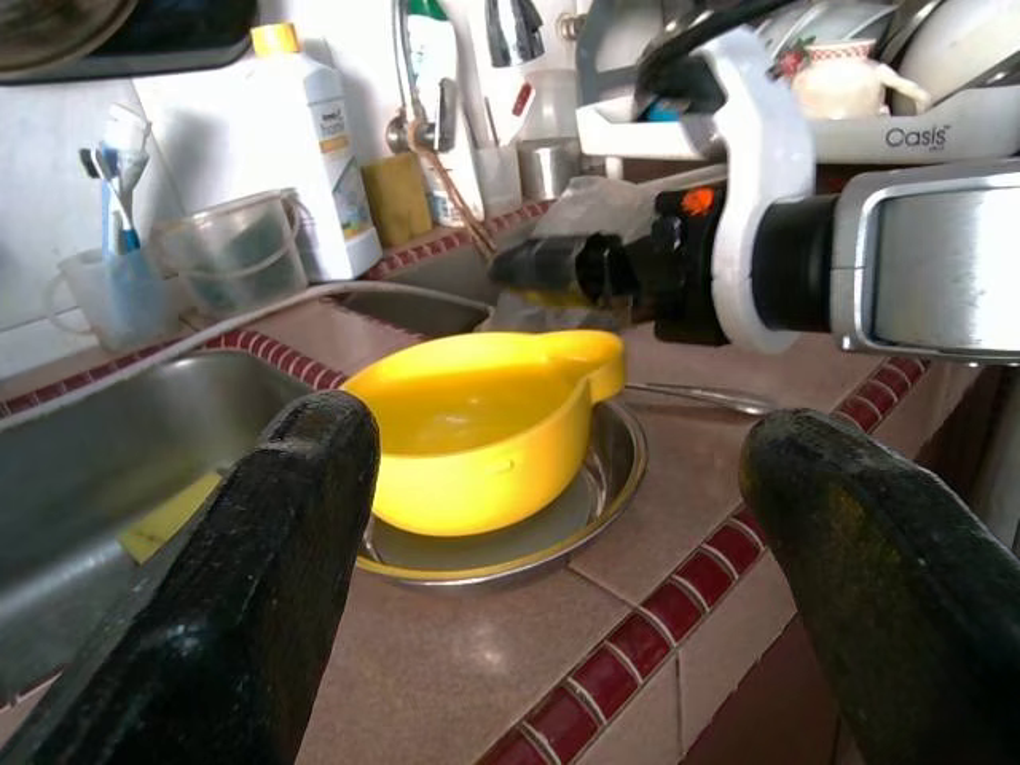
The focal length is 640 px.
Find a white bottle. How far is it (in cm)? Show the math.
Pixel: (298, 118)
Opposite edges: (258, 163), (349, 142)
Span in pixels = sqrt((349 - 258)^2 + (163 - 142)^2) = 93 px
Real span: about 8.7 cm
Depth = focal length * real span / span in pixels = 640 * 8.7 / 93 = 59.9 cm
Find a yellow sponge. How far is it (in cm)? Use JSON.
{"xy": [144, 541], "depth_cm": 52.3}
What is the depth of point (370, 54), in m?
0.690
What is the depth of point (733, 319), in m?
0.225
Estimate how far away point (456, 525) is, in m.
0.239
